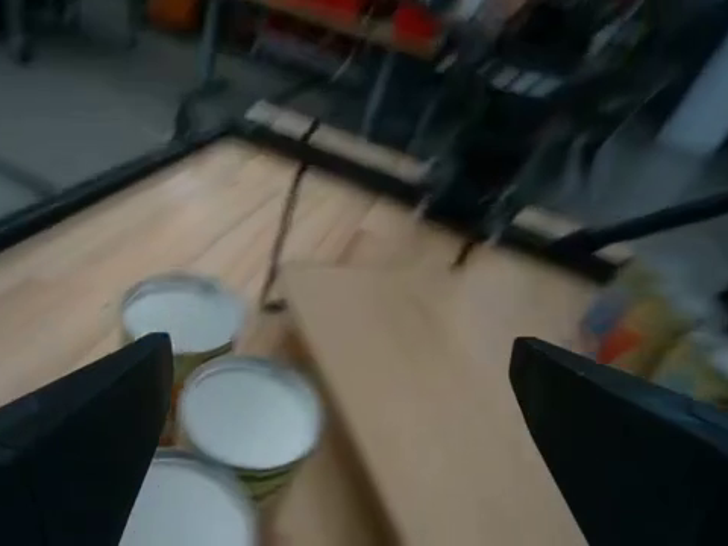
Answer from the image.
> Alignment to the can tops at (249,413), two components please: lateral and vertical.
3.8 cm left, then 8.5 cm down.
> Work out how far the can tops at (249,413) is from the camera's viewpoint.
23.3 cm.
